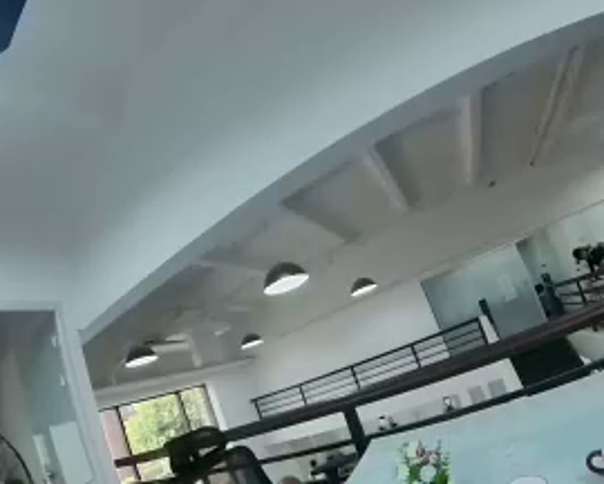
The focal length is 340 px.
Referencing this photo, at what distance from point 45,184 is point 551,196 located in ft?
27.113

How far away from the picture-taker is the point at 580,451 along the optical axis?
0.573 metres

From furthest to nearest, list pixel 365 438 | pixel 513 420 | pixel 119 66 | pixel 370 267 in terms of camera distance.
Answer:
pixel 370 267, pixel 119 66, pixel 365 438, pixel 513 420

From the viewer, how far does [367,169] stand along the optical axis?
17.855ft

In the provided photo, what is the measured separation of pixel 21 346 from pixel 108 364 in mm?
2758

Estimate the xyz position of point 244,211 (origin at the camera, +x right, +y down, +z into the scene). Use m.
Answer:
(-0.339, -0.186, 2.033)

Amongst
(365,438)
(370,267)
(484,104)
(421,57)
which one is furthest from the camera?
(370,267)

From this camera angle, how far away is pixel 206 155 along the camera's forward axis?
2.191 m

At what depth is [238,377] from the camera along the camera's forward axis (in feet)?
23.459

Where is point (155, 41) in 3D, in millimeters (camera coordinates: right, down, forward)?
(-1085, -1580, 2387)

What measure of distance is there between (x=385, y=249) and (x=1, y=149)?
6752 mm

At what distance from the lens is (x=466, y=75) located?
1.550m

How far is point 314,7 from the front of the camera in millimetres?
2038

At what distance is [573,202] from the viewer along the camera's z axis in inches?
236.93

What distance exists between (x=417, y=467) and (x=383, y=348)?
6.883 meters

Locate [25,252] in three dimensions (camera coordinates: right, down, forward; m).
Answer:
(-2.402, -0.019, 2.466)

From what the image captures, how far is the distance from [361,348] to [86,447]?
6.044 m

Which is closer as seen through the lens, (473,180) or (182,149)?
(182,149)

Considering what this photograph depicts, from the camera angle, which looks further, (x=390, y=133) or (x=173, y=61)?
(x=173, y=61)

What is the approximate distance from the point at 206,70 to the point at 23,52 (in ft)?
4.376

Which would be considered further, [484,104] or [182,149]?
[484,104]

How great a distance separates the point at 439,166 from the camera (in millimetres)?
6051

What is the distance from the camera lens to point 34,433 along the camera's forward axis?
2.324 m
